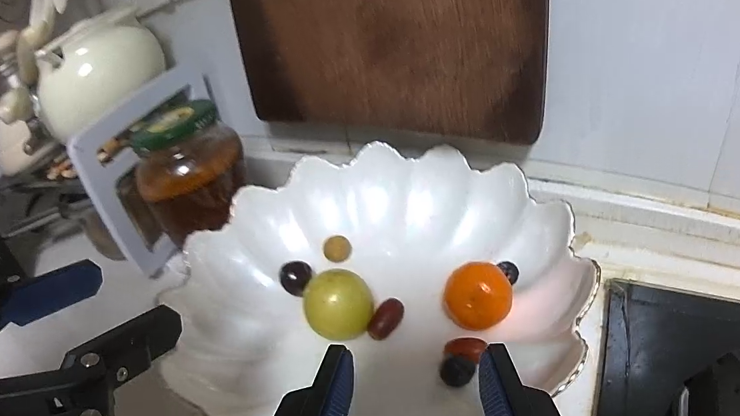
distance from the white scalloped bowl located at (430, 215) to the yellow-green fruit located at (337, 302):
130 millimeters
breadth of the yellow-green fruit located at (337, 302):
46 millimeters
